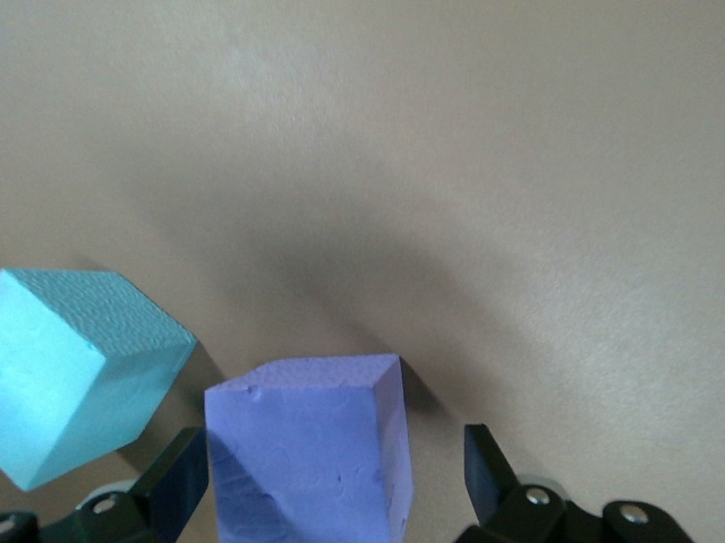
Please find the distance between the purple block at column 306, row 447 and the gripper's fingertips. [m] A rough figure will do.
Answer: 0.03 metres
